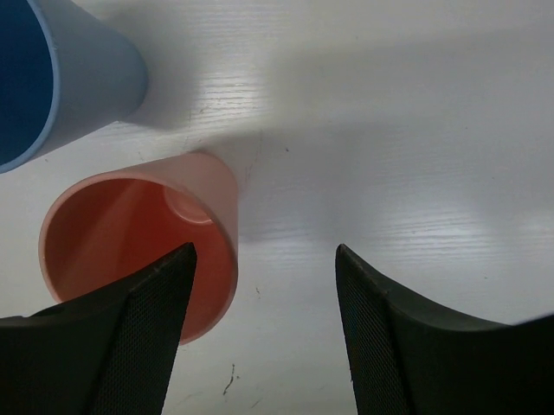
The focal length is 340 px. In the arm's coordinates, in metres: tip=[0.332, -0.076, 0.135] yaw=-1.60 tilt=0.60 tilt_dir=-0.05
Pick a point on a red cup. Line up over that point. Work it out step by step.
Red cup: pixel (139, 252)
Where the gripper would land: (267, 188)
Offset right in the picture ~ -0.079 m
Offset up in the picture ~ -0.027 m
Picture right, in the arm's axes = (cos(yaw), sin(yaw)) = (cos(-1.60), sin(-1.60)) = (-0.029, -1.000)
Picture up, in the arm's axes = (-sin(yaw), cos(yaw)) = (1.000, -0.029)
Move = offset right * picture right + offset up * picture up = -0.079 * (-0.029, -1.000) + (-0.027) * (1.000, -0.029) = (-0.025, 0.080) m
New position = tip + move = (0.332, -0.076) + (-0.025, 0.080) = (0.307, 0.004) m
Length of the move = sqrt((-0.025)**2 + 0.080**2) = 0.084 m
Lined up before the move (within 0.02 m)? 0.084 >= 0.02, so no
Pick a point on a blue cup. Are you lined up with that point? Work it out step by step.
Blue cup: pixel (70, 78)
Where the gripper would land: (267, 188)
Offset right in the picture ~ -0.075 m
Offset up in the picture ~ 0.070 m
Picture right, in the arm's axes = (cos(yaw), sin(yaw)) = (cos(-1.60), sin(-1.60)) = (-0.029, -1.000)
Picture up, in the arm's axes = (-sin(yaw), cos(yaw)) = (1.000, -0.029)
Move = offset right * picture right + offset up * picture up = -0.075 * (-0.029, -1.000) + 0.070 * (1.000, -0.029) = (0.072, 0.073) m
New position = tip + move = (0.332, -0.076) + (0.072, 0.073) = (0.404, -0.003) m
Length of the move = sqrt(0.072**2 + 0.073**2) = 0.103 m
Lined up (within 0.02 m)? 0.103 >= 0.02, so no
